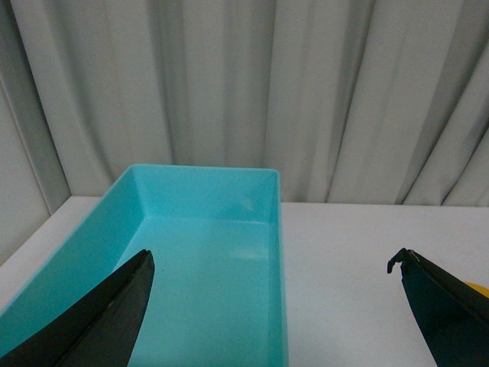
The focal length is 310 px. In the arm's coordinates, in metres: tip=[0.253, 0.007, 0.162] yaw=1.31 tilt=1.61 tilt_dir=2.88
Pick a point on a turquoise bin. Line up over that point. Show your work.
Turquoise bin: at (208, 222)
Going straight down, the gripper lands: below the picture
Error right in the picture ≈ -0.066 m
Error up in the picture ≈ 0.362 m
Picture right, in the arm's axes = (cos(yaw), sin(yaw)) = (cos(1.31), sin(1.31)) = (0.258, 0.966)
Picture up, in the arm's axes = (-sin(yaw), cos(yaw)) = (-0.966, 0.258)
Move = error right × picture right + error up × picture up = -0.066 × (0.258, 0.966) + 0.362 × (-0.966, 0.258) = (-0.367, 0.030) m
New position = tip + move = (0.253, 0.007) + (-0.367, 0.030) = (-0.114, 0.037) m
Length of the move = √((-0.367)² + 0.030²) = 0.368 m
Lined up before the move (within 0.02 m)? 0.368 ≥ 0.02, so no
